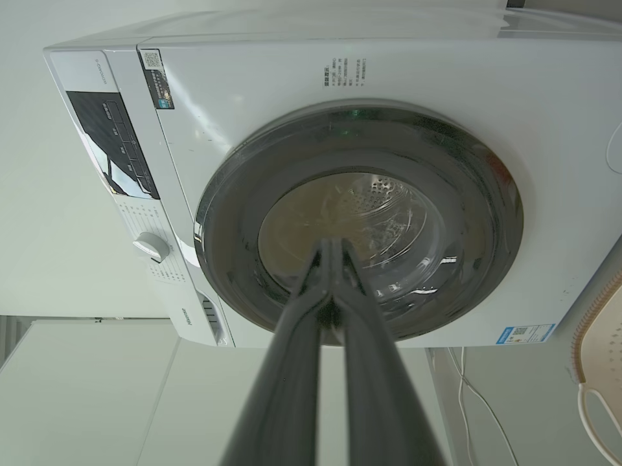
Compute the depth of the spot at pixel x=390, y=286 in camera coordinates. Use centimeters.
I'd estimate 61.3 cm.
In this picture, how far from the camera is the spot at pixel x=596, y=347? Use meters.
Roughly 0.444 m.
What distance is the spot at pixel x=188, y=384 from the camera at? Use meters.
It's about 1.483 m away.
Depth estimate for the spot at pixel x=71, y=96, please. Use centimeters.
Somewhere near 41.1 cm.
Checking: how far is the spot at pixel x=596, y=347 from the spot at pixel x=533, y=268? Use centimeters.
Roughly 15.0 cm.
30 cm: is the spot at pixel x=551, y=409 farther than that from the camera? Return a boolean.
true
